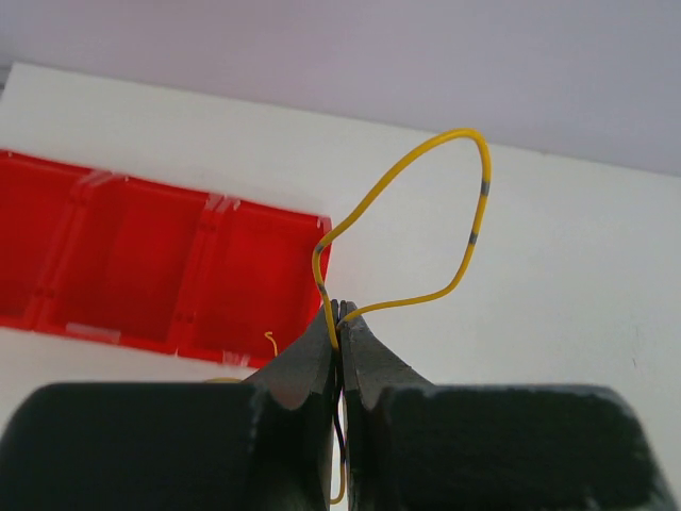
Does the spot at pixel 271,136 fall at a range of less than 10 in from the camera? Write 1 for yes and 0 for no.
0
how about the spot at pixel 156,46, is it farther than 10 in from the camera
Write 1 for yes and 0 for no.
1
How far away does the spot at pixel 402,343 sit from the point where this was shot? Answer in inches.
It's about 19.1 in away.
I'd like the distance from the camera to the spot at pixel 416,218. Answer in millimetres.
Roughly 531 mm from the viewpoint.
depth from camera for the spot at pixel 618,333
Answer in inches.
Estimated at 21.2 in.
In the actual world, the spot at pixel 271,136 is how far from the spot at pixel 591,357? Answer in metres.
roughly 0.490 m
